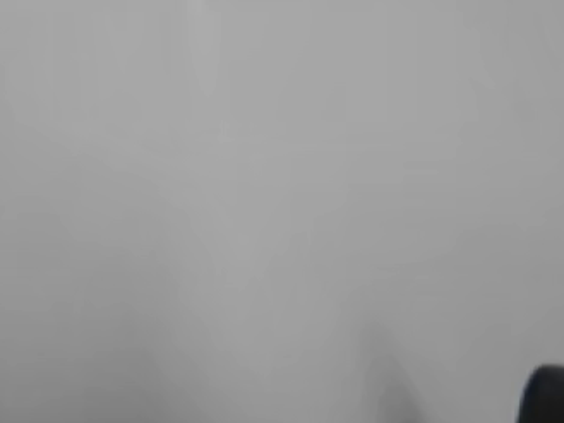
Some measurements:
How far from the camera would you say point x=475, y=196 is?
It's roughly 22.5 cm from the lens.
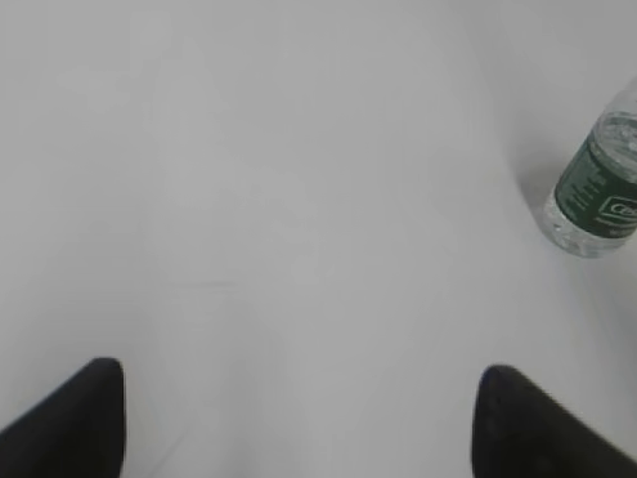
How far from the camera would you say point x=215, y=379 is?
It's roughly 35.9 cm from the lens.
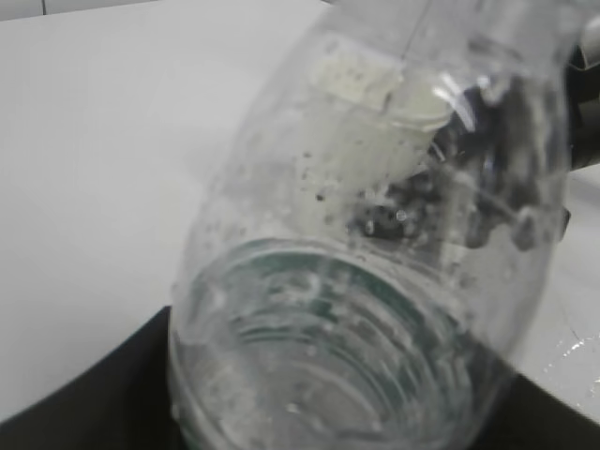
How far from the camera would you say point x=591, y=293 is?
It's roughly 26.4 cm from the lens.
